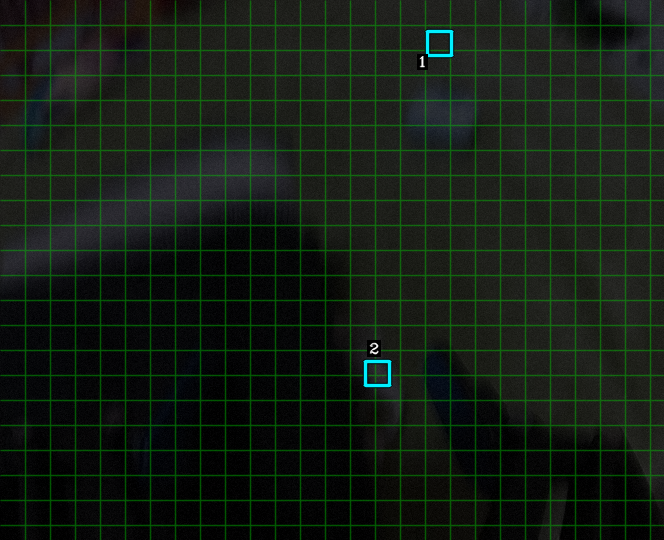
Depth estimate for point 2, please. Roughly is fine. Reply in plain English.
Point 2 sits about 17 centimeters away.
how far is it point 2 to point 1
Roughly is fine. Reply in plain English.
Around 44 centimeters, point to point.
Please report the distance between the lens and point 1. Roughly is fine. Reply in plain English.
Around 38 centimeters.
